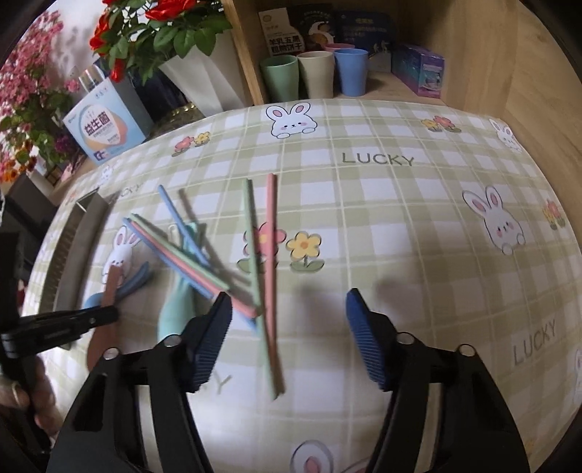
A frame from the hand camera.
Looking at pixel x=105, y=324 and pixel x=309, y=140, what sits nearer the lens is pixel x=105, y=324.
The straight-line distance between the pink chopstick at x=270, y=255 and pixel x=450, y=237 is 17.3 centimetres.
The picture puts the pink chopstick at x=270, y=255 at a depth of 19.9 centimetres.
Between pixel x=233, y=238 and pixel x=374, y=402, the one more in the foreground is pixel x=374, y=402.
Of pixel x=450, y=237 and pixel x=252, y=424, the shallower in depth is pixel x=252, y=424.
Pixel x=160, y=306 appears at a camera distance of 19.3 centimetres.
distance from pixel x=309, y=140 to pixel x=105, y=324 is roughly 33.7 centimetres
